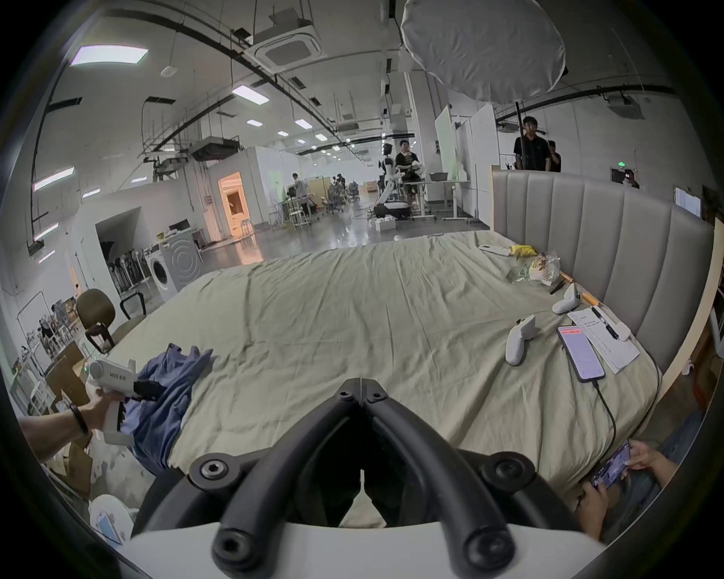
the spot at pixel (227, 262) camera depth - 3.68 meters
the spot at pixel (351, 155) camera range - 6.39 meters
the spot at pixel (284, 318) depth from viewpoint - 0.60 meters
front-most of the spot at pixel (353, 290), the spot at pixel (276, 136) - The spot at pixel (353, 290)
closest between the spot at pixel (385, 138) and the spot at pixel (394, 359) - The spot at pixel (394, 359)
